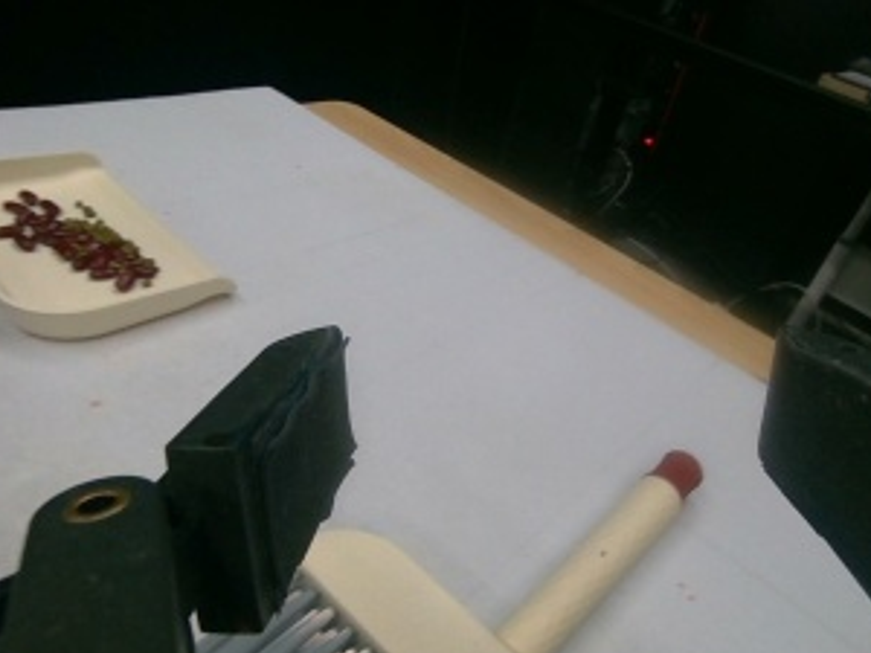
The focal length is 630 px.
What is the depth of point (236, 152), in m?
0.505
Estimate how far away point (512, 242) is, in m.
0.491
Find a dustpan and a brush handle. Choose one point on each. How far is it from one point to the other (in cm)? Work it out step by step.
Dustpan: at (62, 306), depth ≈ 32.3 cm
Brush handle: at (564, 599), depth ≈ 23.5 cm
Difference across the image ≈ 27.6 cm
Depth difference = 32.3 - 23.5 = 8.8 cm
Total distance = √(difference across the image² + depth difference²) = √(27.6² + 8.8²) = 29.0 cm
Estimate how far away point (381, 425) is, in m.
0.311
